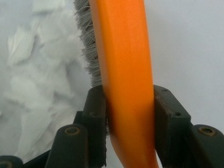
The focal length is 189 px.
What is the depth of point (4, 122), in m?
0.184
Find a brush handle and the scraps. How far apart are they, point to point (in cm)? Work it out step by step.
Brush handle: at (127, 73), depth ≈ 8.3 cm
Scraps: at (26, 73), depth ≈ 19.0 cm
Difference in the image plane ≈ 9.3 cm
Depth difference = 19.0 - 8.3 = 10.7 cm
Straight-line distance = √(difference in the image plane² + depth difference²) = √(9.3² + 10.7²) = 14.2 cm
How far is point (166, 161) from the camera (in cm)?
7.8
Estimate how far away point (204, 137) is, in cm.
6.7
